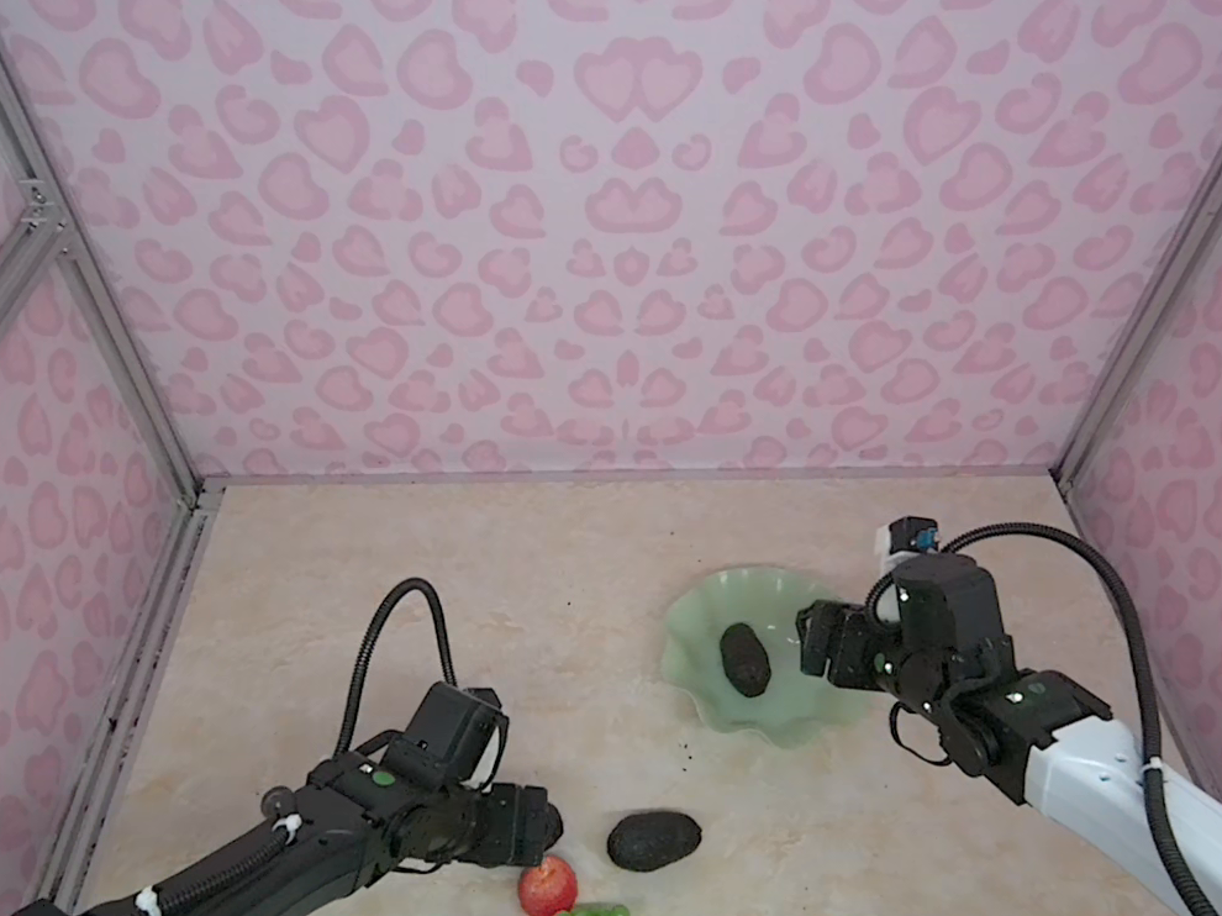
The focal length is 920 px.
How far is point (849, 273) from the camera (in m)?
1.044
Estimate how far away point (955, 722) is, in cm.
61.3
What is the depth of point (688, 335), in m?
1.104
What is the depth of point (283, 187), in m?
0.960
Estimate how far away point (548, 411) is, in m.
1.198
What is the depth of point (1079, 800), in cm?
54.9
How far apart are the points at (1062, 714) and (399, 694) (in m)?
0.453
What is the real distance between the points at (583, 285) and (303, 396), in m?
0.386
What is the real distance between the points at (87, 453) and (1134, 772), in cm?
105.5
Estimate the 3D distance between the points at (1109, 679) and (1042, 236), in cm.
49.6
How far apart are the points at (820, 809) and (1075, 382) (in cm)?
64.6
